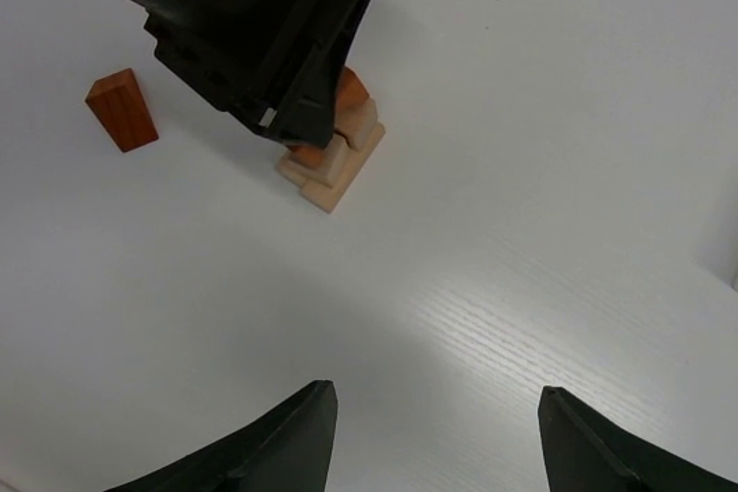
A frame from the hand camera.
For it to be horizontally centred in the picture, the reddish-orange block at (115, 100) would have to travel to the right.
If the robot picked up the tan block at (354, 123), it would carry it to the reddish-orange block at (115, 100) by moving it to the left in the frame.
